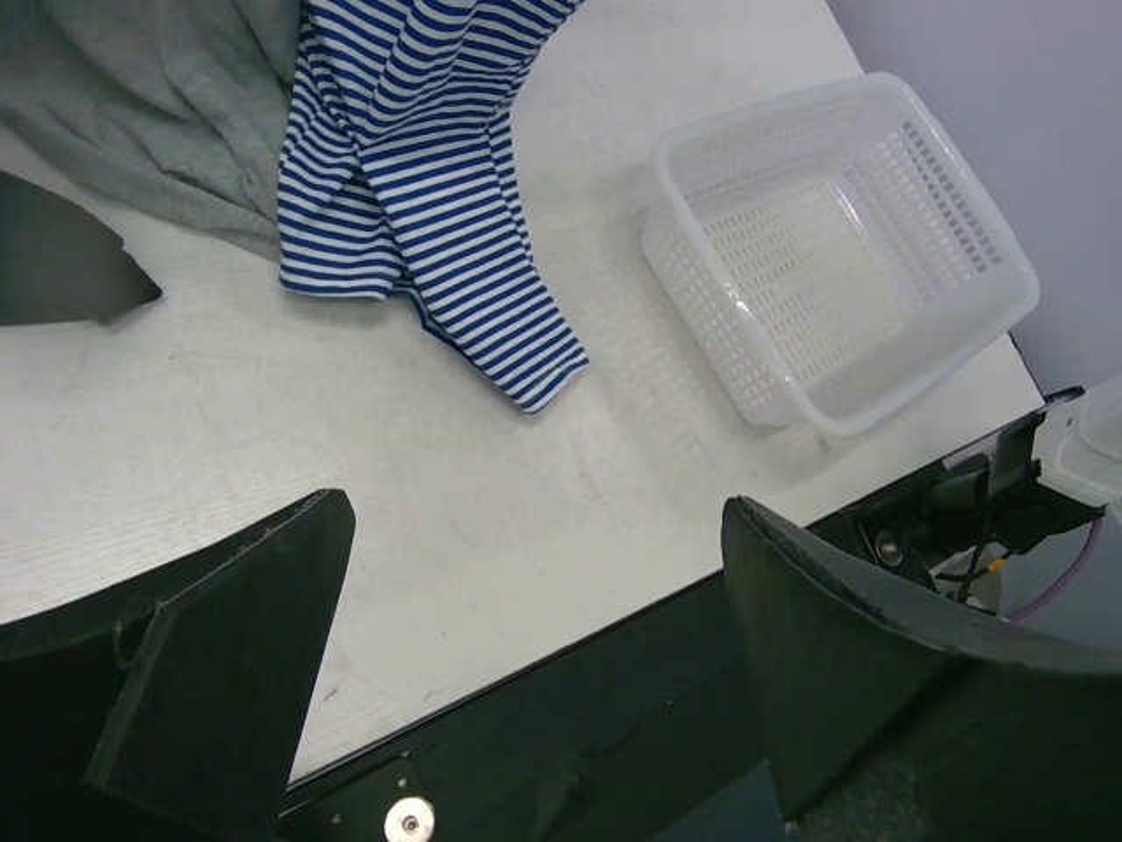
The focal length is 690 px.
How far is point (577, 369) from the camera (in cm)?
52.3
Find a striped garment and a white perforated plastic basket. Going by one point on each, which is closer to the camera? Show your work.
Striped garment: at (398, 202), depth ≈ 44.6 cm
White perforated plastic basket: at (835, 258), depth ≈ 69.6 cm
Compare the depths: 44.6 < 69.6
Answer: striped garment
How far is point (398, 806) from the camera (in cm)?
40.3
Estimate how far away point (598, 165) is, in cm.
62.0
